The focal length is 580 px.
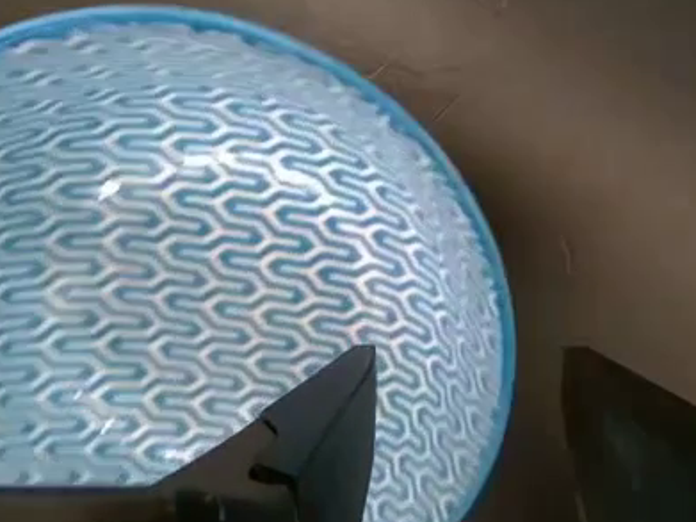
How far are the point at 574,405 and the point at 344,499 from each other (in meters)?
0.042

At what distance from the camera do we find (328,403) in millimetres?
78

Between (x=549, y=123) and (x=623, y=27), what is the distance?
0.113ft

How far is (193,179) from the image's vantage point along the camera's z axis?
15.1 centimetres

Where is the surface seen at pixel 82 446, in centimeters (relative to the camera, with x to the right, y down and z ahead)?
(-6.8, 4.8, 15.6)

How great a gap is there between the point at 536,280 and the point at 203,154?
10.5 cm

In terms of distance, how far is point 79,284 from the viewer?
154 mm

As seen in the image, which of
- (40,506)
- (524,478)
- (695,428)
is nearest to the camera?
(40,506)

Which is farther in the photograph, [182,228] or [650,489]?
[182,228]

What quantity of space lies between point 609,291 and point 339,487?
136 mm

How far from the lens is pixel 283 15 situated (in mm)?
167

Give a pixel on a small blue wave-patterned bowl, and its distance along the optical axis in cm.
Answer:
(157,255), 15.4 cm

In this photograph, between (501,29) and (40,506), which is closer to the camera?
(40,506)

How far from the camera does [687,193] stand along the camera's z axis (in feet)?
0.559

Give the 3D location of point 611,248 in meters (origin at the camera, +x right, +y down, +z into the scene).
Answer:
(0.083, -0.004, 0.175)

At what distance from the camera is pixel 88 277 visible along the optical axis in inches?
6.04

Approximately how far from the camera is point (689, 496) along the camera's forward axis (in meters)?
0.061

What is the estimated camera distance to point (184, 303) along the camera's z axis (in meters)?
0.156
